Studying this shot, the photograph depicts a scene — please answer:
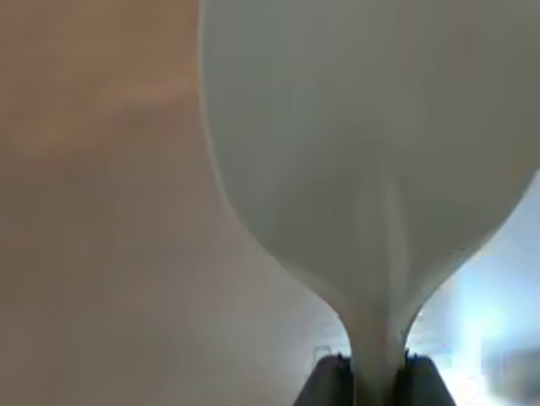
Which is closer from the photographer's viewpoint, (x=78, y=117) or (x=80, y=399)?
(x=78, y=117)

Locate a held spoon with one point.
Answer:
(391, 83)

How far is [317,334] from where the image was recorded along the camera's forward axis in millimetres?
293

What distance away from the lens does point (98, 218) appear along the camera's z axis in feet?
0.961

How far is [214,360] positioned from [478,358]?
0.128 m

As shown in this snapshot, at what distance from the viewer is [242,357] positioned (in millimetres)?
299

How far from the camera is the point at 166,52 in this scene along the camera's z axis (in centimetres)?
27.4

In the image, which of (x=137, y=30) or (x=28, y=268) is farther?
(x=28, y=268)

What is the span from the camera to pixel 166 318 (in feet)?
0.982

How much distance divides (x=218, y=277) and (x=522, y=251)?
0.476 ft

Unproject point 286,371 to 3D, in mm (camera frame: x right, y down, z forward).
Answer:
(9, 82, 298)

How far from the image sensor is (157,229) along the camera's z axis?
0.953 feet

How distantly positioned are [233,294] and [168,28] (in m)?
0.125

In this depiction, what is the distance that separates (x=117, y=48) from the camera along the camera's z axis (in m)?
0.276

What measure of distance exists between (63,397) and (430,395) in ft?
0.904

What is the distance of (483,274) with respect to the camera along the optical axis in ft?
0.905

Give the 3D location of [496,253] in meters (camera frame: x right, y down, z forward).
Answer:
(0.108, 0.024, 0.273)
